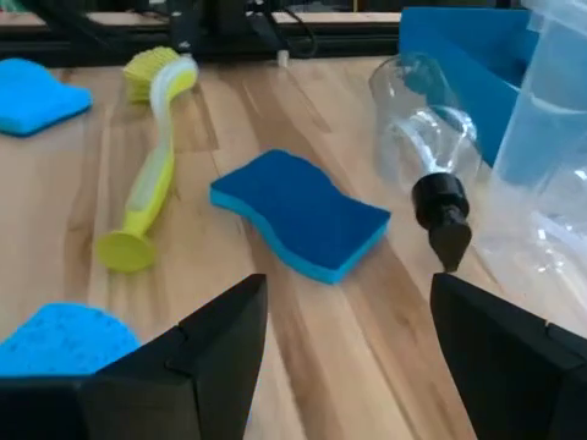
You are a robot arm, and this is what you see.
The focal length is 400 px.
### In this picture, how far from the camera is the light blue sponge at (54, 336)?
Depth: 17.4 cm.

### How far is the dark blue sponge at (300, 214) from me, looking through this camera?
Around 25.2 cm.

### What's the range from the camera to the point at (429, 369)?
Roughly 18.8 cm from the viewpoint.

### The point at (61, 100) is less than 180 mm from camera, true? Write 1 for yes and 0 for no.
0

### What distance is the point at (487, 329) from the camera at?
Roughly 7.5 cm.

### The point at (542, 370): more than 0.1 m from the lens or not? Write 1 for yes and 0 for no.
0

